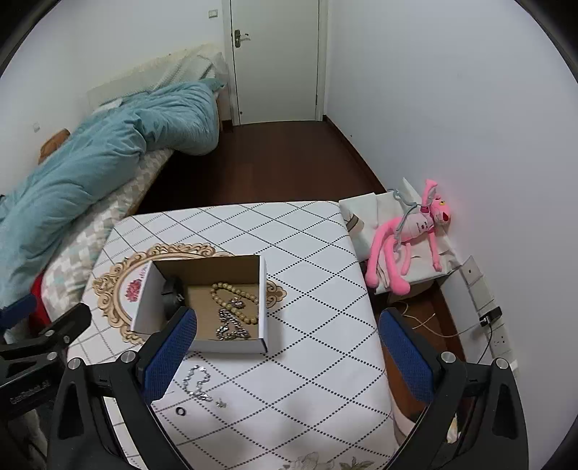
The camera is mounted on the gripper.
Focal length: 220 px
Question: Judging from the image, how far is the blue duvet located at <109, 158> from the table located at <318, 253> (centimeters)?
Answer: 61.9

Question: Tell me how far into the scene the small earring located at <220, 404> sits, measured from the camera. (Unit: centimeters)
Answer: 23.1

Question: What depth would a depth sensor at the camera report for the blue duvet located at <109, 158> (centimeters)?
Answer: 44.3

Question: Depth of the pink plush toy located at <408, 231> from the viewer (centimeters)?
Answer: 70.2

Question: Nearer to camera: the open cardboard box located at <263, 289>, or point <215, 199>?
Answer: open cardboard box located at <263, 289>

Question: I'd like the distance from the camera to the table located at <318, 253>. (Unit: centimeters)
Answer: 39.5

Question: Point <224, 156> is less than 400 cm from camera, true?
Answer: yes

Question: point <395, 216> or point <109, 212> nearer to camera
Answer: point <109, 212>

